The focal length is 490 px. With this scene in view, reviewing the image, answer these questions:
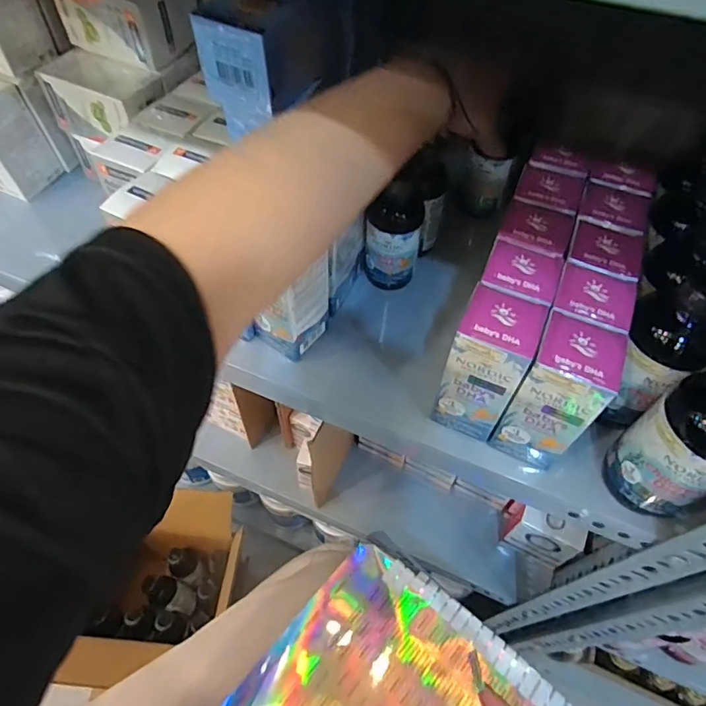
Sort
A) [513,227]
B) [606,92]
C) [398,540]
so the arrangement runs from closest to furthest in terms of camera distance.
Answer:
[513,227] < [606,92] < [398,540]

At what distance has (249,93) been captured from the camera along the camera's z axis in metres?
0.33

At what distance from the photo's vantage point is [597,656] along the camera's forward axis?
0.78 meters

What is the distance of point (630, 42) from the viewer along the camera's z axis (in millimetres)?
486

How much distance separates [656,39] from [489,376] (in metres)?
0.42

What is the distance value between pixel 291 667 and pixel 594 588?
28.3cm

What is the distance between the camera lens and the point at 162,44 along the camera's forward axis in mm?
456

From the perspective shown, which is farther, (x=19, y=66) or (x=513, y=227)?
(x=19, y=66)

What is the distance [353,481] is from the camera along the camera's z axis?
685 mm

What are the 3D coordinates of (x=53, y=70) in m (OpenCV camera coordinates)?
(-0.280, -0.264, 0.459)

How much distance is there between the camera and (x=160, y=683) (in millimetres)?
417

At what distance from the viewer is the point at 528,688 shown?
419 mm

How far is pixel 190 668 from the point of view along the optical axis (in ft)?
1.39

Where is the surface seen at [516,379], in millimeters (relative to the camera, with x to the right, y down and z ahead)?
(101, 17, 304)

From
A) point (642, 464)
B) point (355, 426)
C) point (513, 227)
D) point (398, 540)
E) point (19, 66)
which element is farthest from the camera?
point (398, 540)

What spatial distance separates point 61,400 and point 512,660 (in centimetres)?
44.0

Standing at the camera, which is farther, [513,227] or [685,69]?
[685,69]

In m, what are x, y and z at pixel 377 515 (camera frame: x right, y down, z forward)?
(0.033, 0.221, 0.667)

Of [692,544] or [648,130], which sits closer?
[692,544]

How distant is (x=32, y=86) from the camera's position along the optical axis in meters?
0.47

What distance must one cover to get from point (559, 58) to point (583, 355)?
15.18 inches

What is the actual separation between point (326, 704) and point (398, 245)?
15.41 inches

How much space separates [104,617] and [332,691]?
0.49 metres
